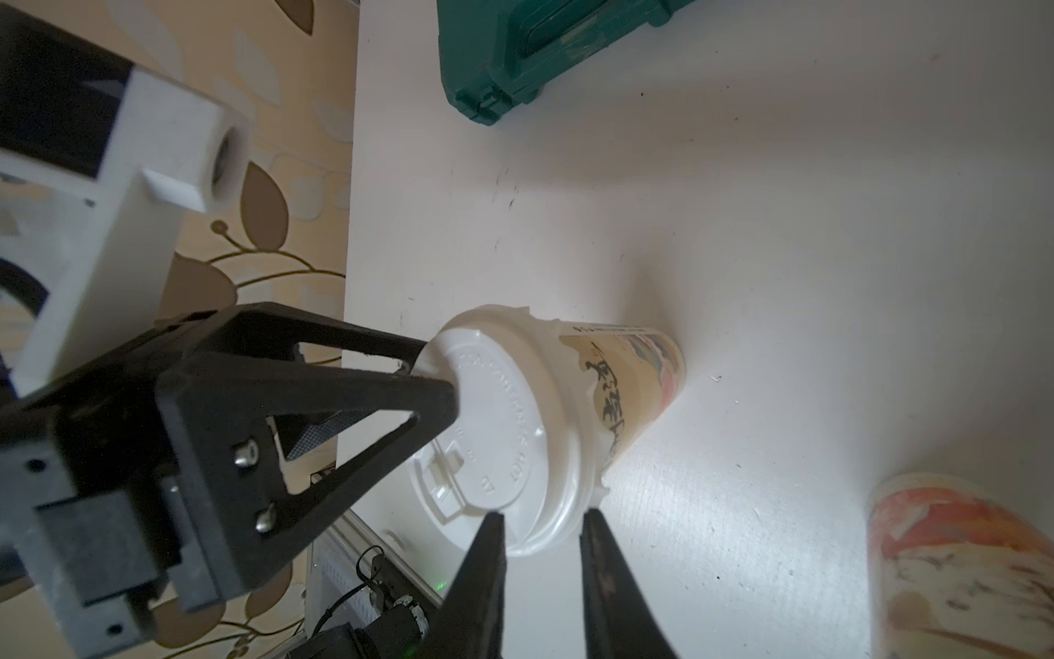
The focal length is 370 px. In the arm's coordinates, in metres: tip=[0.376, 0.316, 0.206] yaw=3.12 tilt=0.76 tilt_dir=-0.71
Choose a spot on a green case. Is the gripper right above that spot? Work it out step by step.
Green case: pixel (542, 52)
Going straight down, the gripper lands at: (597, 487)
Error right in the picture ≈ -0.113 m
Error up in the picture ≈ 0.245 m
Picture right, in the arm's axes = (cos(yaw), sin(yaw)) = (cos(3.12), sin(3.12)) = (-1.000, 0.022)
Picture up, in the arm's axes = (-sin(yaw), cos(yaw)) = (-0.022, -1.000)
Move = error right × picture right + error up × picture up = -0.113 × (-1.000, 0.022) + 0.245 × (-0.022, -1.000) = (0.108, -0.247) m
Target = tip + move = (0.376, 0.316) + (0.108, -0.247) = (0.484, 0.069) m
Length of the move = √(0.108² + (-0.247)²) = 0.270 m
Lined up (within 0.02 m)? 0.270 ≥ 0.02, so no
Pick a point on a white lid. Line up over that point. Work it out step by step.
White lid: pixel (491, 422)
Going straight down, the gripper lands at: (597, 487)
Error right in the picture ≈ -0.038 m
Error up in the picture ≈ 0.016 m
Picture right, in the arm's axes = (cos(yaw), sin(yaw)) = (cos(3.12), sin(3.12)) = (-1.000, 0.022)
Picture up, in the arm's axes = (-sin(yaw), cos(yaw)) = (-0.022, -1.000)
Move = error right × picture right + error up × picture up = -0.038 × (-1.000, 0.022) + 0.016 × (-0.022, -1.000) = (0.038, -0.017) m
Target = tip + move = (0.376, 0.316) + (0.038, -0.017) = (0.414, 0.299) m
Length of the move = √(0.038² + (-0.017)²) = 0.042 m
Lined up before moving (within 0.02 m)? 0.042 ≥ 0.02, so no
